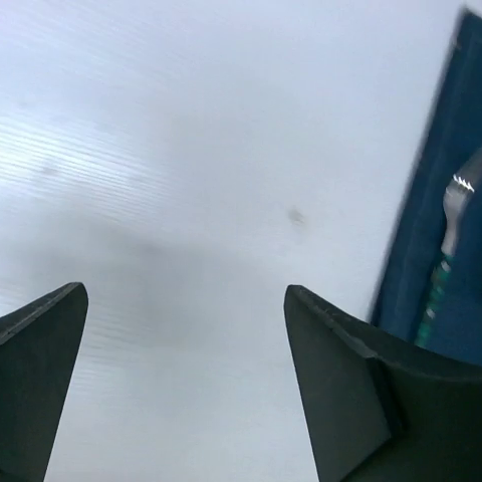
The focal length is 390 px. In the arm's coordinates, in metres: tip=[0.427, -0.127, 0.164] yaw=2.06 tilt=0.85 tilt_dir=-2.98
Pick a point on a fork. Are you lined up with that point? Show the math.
Fork: at (463, 185)
Where the gripper would land, going straight down: (126, 254)
Offset right in the image ~ 0.311 m
Offset up in the image ~ 0.056 m
Image right, in the arm's axes = (cos(yaw), sin(yaw)) = (cos(2.06), sin(2.06)) = (-0.470, 0.883)
Image up, in the arm's axes = (-sin(yaw), cos(yaw)) = (-0.883, -0.470)
Move = offset right * image right + offset up * image up = 0.311 * (-0.470, 0.883) + 0.056 * (-0.883, -0.470) = (-0.196, 0.248) m
Target = tip + move = (0.427, -0.127) + (-0.196, 0.248) = (0.231, 0.121) m
Distance to move = sqrt((-0.196)**2 + 0.248**2) = 0.316 m
Lined up (within 0.02 m)? 0.316 >= 0.02, so no
